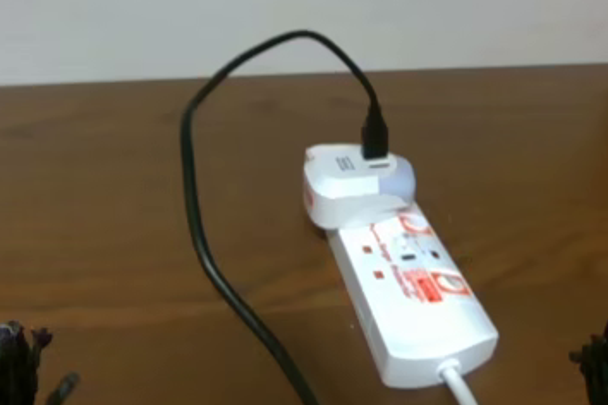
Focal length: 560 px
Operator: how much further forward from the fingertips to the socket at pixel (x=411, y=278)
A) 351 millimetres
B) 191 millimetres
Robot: B
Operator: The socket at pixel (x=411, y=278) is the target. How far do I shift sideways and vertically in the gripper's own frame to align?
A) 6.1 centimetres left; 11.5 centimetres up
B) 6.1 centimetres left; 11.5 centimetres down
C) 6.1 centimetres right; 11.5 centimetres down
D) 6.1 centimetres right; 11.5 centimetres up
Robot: C
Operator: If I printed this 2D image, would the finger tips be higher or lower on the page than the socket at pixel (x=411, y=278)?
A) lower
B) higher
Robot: A
